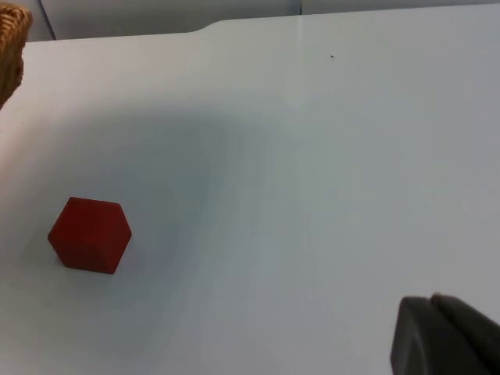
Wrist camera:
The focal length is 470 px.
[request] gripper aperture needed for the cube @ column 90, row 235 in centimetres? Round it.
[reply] 7
